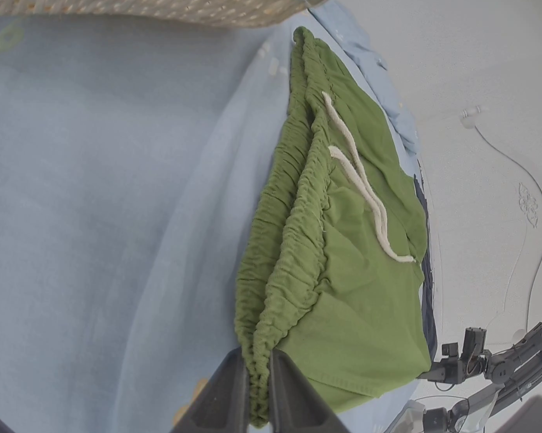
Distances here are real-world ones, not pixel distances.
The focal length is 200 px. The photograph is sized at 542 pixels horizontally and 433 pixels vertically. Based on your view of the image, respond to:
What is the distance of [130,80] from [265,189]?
3.62 inches

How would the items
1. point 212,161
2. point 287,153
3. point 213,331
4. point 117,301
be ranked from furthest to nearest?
point 287,153 > point 212,161 > point 213,331 > point 117,301

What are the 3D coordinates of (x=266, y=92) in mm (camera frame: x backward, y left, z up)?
(-148, 2, 98)

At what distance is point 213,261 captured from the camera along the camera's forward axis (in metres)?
0.09

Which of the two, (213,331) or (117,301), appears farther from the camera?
(213,331)

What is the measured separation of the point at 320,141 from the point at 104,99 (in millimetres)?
129

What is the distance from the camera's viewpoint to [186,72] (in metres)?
0.10

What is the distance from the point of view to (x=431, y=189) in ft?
3.23

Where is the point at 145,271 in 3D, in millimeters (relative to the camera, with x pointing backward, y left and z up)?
(-66, 47, -20)

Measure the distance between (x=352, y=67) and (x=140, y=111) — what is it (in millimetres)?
611

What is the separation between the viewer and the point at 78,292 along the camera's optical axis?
0.157ft

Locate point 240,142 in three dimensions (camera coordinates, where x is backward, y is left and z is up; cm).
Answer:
(-11.6, 1.8, 4.4)

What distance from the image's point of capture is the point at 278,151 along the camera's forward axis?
0.13m

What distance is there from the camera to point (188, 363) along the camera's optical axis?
0.07 metres

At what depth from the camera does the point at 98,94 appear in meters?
0.07

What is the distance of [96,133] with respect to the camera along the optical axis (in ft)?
0.21

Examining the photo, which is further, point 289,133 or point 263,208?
point 289,133

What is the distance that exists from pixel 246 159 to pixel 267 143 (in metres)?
0.03

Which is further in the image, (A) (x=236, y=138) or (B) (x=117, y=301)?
(A) (x=236, y=138)

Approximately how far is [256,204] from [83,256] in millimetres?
86

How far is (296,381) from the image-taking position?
0.190ft

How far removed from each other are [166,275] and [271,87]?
16.0cm

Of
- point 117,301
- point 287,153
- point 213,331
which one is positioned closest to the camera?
point 117,301
